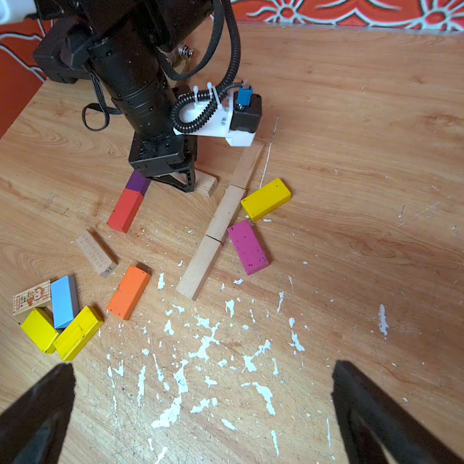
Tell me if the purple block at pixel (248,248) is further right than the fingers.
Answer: yes
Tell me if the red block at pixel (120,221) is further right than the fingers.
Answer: no
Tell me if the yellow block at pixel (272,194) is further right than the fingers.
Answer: yes
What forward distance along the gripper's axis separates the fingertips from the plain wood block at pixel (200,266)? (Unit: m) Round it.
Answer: approximately 0.22 m
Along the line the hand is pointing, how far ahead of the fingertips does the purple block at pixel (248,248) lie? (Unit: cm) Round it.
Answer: approximately 22 cm
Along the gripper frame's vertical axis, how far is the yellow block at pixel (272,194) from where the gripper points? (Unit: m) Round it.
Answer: 0.04 m down
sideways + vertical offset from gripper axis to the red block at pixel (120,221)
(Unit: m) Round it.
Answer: 0.13 m left, 0.09 m down
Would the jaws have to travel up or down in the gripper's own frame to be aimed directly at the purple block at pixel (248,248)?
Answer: down
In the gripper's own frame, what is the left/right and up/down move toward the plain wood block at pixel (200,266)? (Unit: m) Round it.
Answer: 0.01 m left, 0.11 m down
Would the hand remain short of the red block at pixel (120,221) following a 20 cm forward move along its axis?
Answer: yes
